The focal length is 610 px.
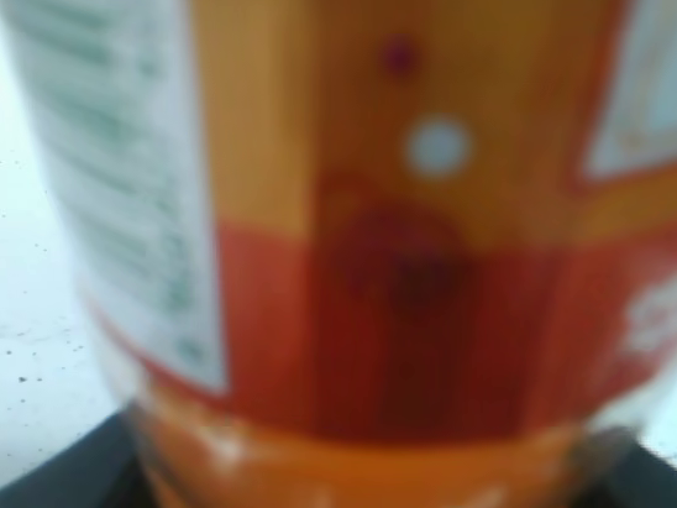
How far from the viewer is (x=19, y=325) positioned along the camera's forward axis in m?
0.169

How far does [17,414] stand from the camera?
148mm

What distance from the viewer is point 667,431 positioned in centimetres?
14.8

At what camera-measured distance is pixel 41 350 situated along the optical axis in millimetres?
163

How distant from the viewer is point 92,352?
16.3cm

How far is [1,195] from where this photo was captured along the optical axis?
0.213 meters

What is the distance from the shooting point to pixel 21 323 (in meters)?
0.170

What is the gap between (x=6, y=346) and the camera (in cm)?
16.3

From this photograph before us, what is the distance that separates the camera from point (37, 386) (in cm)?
15.4
